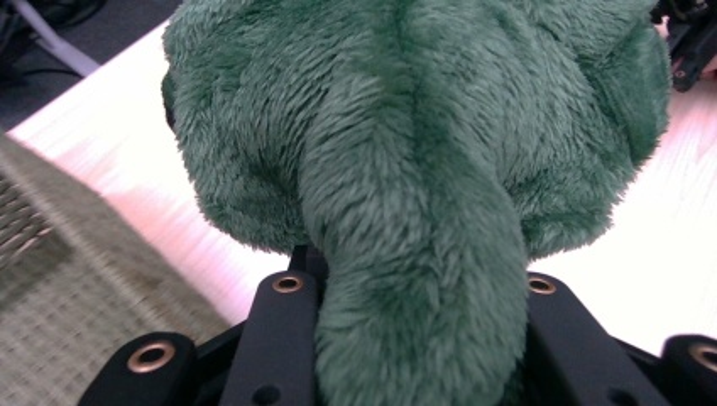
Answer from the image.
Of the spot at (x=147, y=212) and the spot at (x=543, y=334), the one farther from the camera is the spot at (x=147, y=212).
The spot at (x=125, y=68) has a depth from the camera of 15 inches.
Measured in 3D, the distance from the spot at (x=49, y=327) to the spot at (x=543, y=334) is 13 inches.
